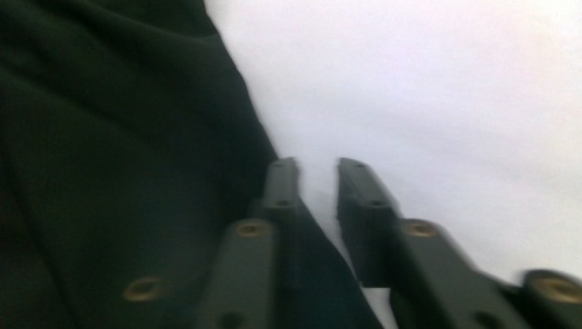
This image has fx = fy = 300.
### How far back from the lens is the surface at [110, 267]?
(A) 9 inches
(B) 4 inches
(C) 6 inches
B

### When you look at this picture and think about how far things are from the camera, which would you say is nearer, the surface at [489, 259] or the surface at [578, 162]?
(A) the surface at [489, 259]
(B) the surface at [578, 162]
A

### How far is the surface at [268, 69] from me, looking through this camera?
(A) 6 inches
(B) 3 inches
A

